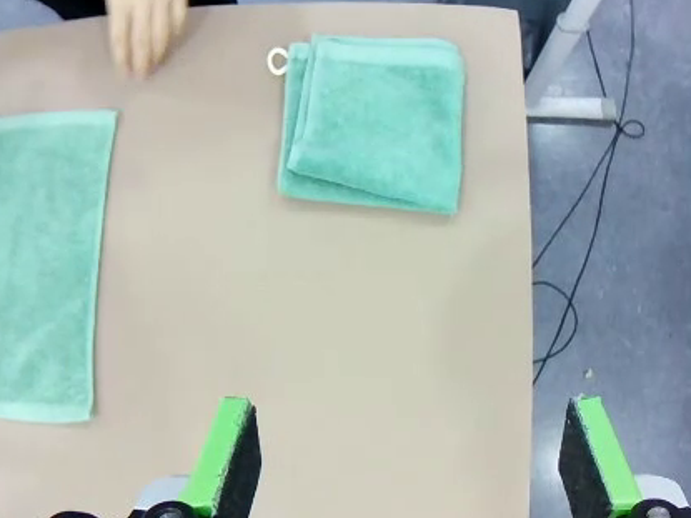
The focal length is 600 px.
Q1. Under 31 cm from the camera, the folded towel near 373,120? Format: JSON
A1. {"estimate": false}

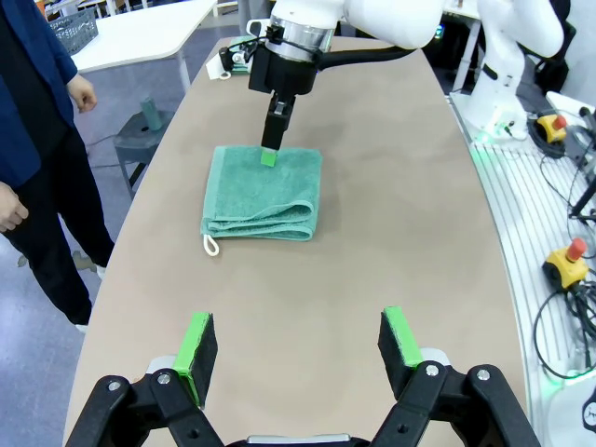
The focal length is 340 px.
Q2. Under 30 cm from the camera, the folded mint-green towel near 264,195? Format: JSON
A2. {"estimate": false}

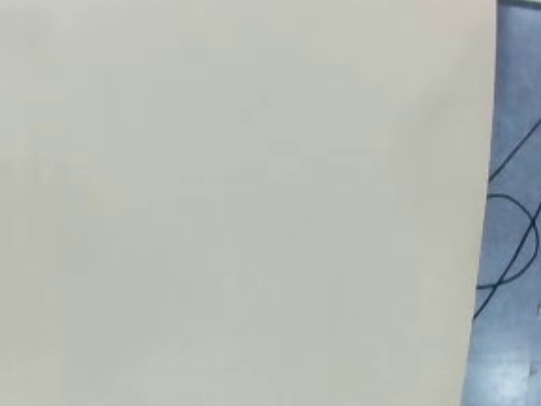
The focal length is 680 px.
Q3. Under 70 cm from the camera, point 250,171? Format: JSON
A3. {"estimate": true}

